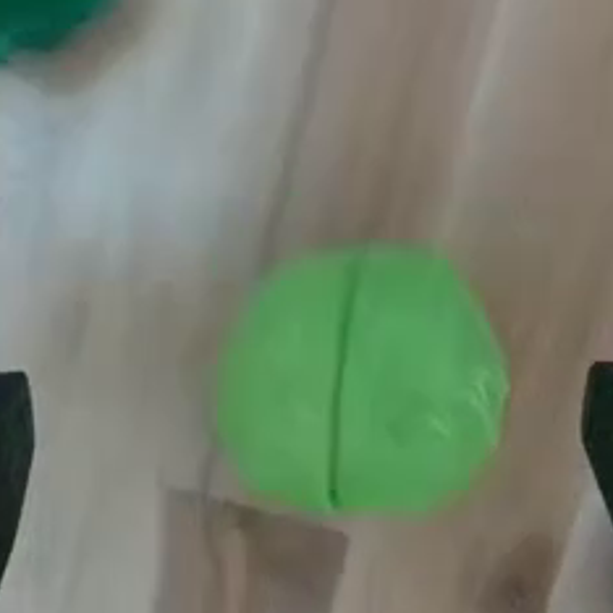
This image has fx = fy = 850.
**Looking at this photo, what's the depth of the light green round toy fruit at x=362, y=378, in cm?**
Looks like 13.6 centimetres.

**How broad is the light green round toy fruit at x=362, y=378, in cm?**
About 4.9 centimetres across.

